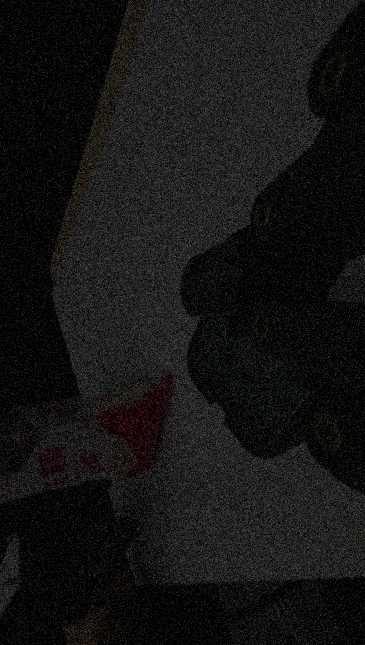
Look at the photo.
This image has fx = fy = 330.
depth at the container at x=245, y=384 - 6.2 in
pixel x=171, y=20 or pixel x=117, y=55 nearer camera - pixel x=171, y=20
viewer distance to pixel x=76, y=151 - 58.6 in
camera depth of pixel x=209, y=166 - 11.2 in
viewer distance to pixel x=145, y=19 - 14.6 in
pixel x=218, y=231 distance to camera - 11.1 in
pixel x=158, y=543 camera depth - 15.8 in
